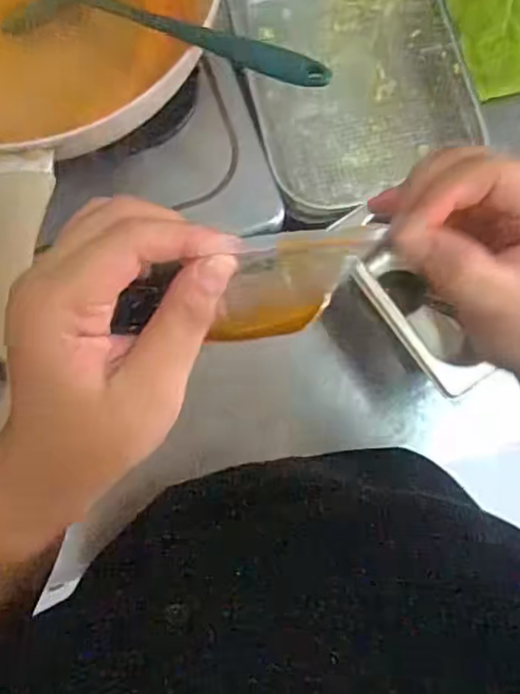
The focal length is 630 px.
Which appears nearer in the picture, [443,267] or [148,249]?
[148,249]

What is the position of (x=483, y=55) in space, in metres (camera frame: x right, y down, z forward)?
(0.235, -0.306, 0.650)

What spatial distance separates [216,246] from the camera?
221 millimetres

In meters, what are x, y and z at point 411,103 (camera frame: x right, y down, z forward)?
(0.156, -0.250, 0.635)

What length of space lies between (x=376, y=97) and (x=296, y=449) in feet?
1.23

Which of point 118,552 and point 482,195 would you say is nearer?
point 482,195

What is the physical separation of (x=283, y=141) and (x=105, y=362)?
0.48 meters

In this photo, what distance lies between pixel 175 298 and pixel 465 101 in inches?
19.75

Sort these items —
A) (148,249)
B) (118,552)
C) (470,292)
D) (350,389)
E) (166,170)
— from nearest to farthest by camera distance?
(148,249) → (470,292) → (118,552) → (166,170) → (350,389)

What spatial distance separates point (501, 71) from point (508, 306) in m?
0.52

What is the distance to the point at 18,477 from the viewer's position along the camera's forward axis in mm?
245

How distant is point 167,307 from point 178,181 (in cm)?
33.3

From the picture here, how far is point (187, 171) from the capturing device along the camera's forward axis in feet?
1.74

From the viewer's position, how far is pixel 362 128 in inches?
25.64

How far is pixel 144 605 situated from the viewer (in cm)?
38.9

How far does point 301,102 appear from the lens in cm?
66.0

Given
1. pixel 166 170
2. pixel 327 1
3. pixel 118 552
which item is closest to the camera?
pixel 118 552

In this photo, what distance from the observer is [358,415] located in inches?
23.74

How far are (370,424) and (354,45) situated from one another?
1.317 ft

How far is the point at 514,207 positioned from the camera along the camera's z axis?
9.54 inches

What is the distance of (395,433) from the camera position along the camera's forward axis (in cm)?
60.4

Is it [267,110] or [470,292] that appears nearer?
[470,292]

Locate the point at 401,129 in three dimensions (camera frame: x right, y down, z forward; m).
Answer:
(0.147, -0.225, 0.642)
